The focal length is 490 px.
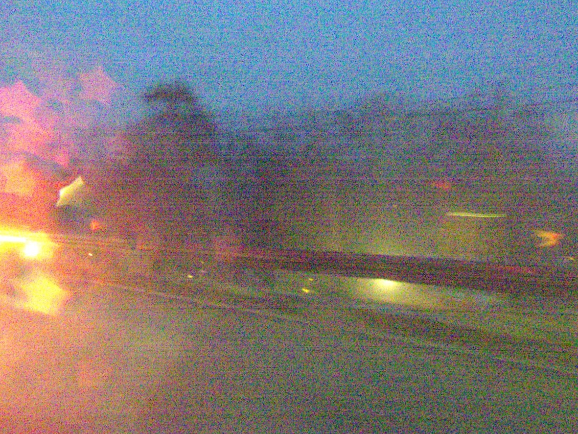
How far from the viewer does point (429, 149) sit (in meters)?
56.3

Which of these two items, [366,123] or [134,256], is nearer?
[134,256]

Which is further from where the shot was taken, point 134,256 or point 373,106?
point 373,106

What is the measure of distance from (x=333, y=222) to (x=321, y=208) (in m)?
1.89

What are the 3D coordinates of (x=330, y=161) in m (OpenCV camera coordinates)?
(4.00, -5.35, 48.80)

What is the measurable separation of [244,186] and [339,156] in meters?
16.6

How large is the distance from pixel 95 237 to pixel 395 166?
177ft

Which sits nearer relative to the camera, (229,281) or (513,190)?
(513,190)

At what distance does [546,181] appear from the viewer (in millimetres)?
46522

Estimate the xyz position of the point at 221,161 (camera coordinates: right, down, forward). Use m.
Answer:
(-4.58, -3.63, 32.88)

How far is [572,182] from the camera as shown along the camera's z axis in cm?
4495

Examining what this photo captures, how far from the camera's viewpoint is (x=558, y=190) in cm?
4433

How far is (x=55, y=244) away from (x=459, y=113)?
51.4m

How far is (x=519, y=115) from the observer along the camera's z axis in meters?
49.7

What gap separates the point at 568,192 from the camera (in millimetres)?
46650

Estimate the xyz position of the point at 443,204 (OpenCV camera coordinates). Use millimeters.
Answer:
(14465, -1191, 47561)

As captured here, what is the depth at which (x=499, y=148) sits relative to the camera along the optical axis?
160 feet

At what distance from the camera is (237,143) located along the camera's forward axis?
54.0 m

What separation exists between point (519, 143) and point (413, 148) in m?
12.0

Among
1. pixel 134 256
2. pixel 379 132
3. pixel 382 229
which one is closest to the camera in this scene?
pixel 134 256

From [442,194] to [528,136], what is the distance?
12924mm

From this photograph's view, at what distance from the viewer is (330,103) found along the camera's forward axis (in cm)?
5898

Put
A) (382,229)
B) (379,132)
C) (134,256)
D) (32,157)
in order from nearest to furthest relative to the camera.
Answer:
(134,256) → (379,132) → (382,229) → (32,157)
